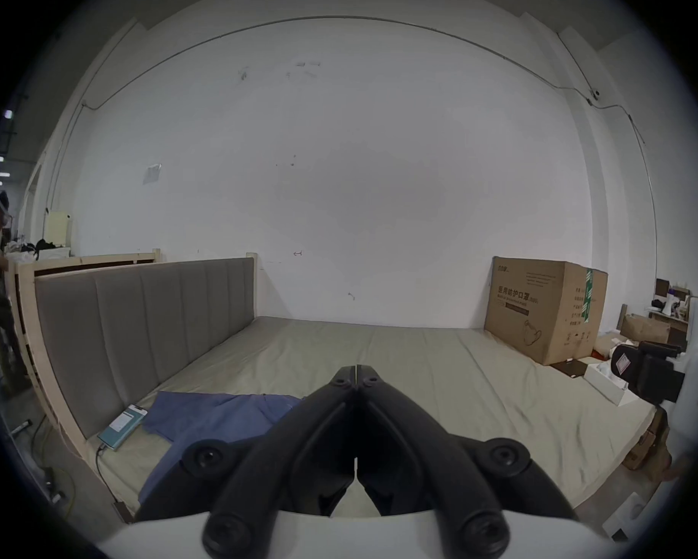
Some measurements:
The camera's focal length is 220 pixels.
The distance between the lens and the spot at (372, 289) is 126.5 cm.
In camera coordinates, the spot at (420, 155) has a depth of 115.7 cm.
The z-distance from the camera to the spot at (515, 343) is 93.3 cm.
